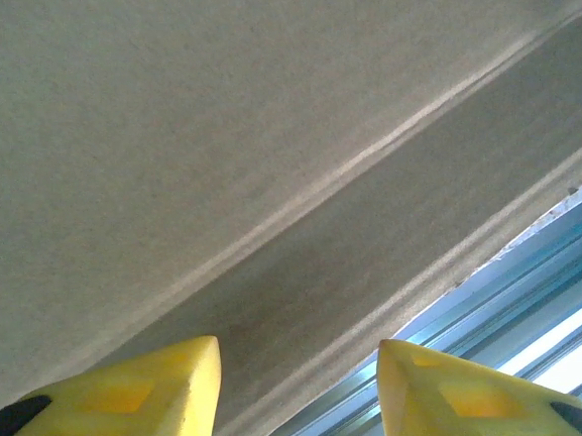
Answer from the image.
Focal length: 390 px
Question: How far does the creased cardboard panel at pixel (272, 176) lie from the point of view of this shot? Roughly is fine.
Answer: 4 in

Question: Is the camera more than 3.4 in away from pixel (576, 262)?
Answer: yes

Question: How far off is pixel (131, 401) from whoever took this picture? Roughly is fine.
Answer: 3 in

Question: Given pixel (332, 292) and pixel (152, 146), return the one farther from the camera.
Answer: pixel (332, 292)

